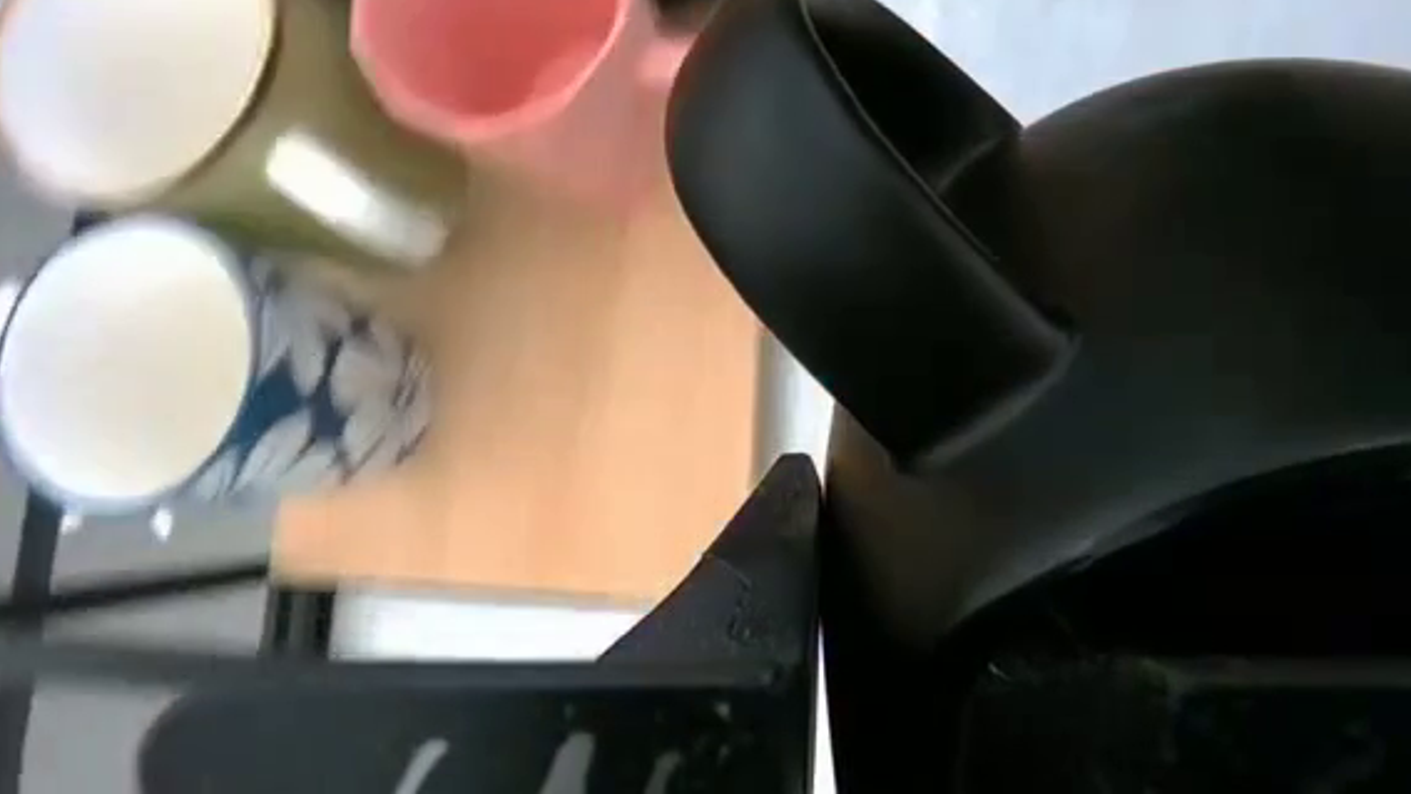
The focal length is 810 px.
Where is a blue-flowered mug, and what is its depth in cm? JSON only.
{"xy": [202, 384], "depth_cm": 22.1}
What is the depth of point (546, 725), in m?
0.04
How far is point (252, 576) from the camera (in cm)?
31.6
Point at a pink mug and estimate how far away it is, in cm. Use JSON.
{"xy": [516, 56], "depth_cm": 29.9}
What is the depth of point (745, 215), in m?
0.07
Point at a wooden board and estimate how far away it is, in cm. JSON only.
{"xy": [566, 494], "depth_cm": 30.7}
